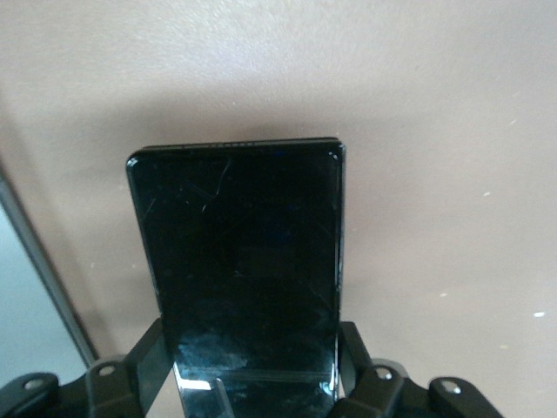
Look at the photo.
Query: How far is the phone at x=239, y=262 from the spot at pixel x=25, y=22, in m? Reply in plain English.
Result: The phone at x=239, y=262 and the spot at pixel x=25, y=22 sit about 0.12m from each other.
Query: please estimate depth for the spot at pixel x=505, y=87
Use m. Reply in plain English.
Result: The spot at pixel x=505, y=87 appears at a camera distance of 0.15m.
Query: Report the point-to-point distance between the spot at pixel x=196, y=216 and the spot at pixel x=343, y=225. Use m. Reply in plain English.
Result: The spot at pixel x=196, y=216 and the spot at pixel x=343, y=225 sit about 0.05m from each other.
Query: how far away is the phone at x=239, y=262 from the camera in this shot
Use m. Reply in plain English.
Result: The distance from the camera to the phone at x=239, y=262 is 0.12m.
Query: Report the depth value at the spot at pixel x=261, y=54. Use m. Reply in plain English.
Result: Relative to the camera, the spot at pixel x=261, y=54 sits at a depth of 0.14m.
Query: Work out how far the spot at pixel x=196, y=216 is from the camera's viewpoint. Use m. Reply in plain English.
Result: From where the picture was taken, the spot at pixel x=196, y=216 is about 0.12m away.
